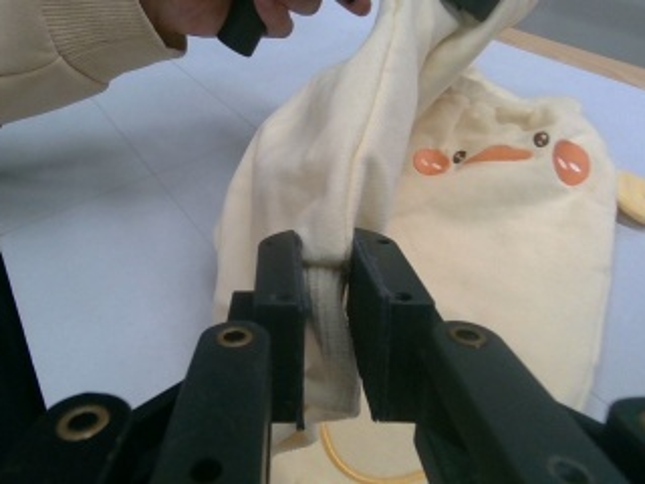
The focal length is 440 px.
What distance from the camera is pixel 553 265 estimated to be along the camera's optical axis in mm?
244

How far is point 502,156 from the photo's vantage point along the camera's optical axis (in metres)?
0.303

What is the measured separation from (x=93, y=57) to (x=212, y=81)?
0.622 ft

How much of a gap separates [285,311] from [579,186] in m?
0.269

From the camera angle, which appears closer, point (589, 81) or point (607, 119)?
point (607, 119)

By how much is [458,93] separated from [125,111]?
0.280 m

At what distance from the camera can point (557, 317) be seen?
0.221 m

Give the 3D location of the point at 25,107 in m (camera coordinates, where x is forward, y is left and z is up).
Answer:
(0.249, 0.180, 0.081)

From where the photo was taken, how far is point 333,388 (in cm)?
9.2

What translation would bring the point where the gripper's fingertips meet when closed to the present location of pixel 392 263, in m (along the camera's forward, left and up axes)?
(-0.022, -0.015, 0.002)

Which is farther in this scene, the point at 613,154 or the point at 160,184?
the point at 613,154

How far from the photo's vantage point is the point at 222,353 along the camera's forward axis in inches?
2.57

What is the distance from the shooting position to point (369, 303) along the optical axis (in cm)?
8.5

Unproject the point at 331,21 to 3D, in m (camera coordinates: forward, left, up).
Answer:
(0.526, -0.010, 0.265)

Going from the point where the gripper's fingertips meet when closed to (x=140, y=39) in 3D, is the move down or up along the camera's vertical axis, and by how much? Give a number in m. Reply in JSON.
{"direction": "up", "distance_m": 0.119}

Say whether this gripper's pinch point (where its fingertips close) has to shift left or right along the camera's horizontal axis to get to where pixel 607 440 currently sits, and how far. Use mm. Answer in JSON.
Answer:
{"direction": "right", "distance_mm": 39}

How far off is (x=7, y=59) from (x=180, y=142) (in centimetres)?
13.4

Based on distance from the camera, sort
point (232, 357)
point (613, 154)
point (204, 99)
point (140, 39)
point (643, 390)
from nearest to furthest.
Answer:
point (232, 357)
point (643, 390)
point (140, 39)
point (613, 154)
point (204, 99)

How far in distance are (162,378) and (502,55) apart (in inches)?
17.55

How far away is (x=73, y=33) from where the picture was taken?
0.222 meters

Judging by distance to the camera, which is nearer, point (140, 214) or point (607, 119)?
point (140, 214)

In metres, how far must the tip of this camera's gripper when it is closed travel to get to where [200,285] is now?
0.147

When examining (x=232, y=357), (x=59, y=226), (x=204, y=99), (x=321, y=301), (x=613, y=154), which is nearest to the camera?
(x=232, y=357)

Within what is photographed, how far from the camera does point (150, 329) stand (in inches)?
8.66

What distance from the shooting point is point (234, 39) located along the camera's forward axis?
25.8 cm

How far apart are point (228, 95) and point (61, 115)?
149 mm

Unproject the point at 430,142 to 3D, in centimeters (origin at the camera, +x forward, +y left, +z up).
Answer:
(32.1, -7.6, 7.1)
